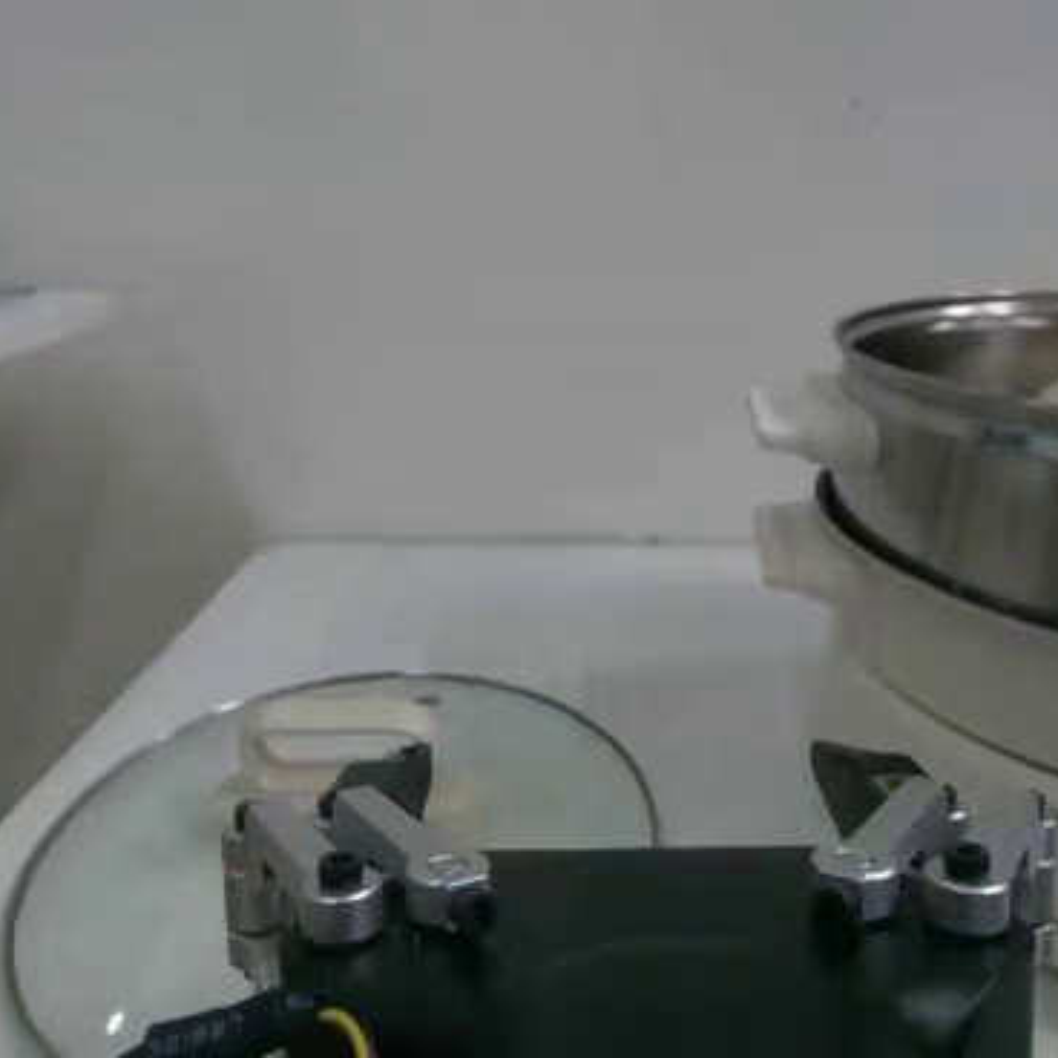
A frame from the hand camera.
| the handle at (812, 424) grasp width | 0.047 metres |
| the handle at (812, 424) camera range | 0.372 metres |
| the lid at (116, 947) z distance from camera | 0.378 metres |
